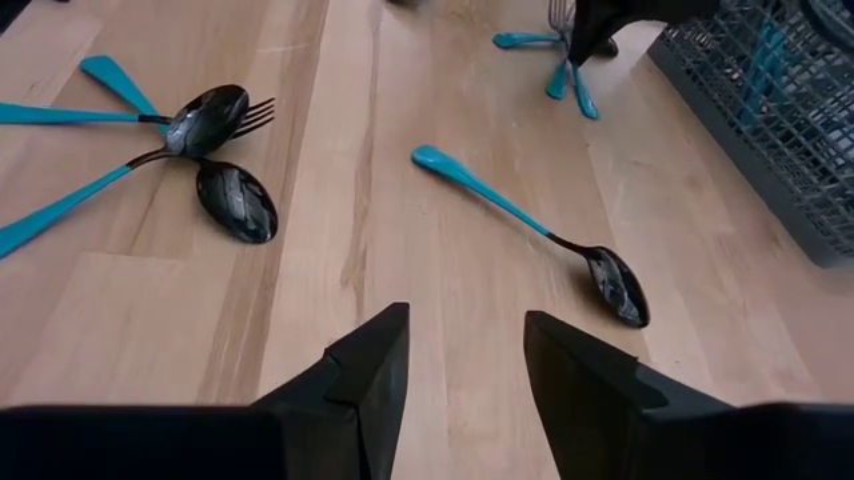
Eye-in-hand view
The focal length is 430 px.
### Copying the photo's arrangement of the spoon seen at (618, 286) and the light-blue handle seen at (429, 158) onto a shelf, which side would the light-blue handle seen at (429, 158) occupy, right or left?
Left.

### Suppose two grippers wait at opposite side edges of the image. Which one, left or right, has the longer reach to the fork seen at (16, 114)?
Right.

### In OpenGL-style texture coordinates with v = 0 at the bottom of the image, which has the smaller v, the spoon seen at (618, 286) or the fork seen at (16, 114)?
The spoon.

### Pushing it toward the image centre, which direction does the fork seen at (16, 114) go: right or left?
Right.

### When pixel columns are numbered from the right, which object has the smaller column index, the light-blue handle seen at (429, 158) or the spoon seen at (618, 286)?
The spoon.

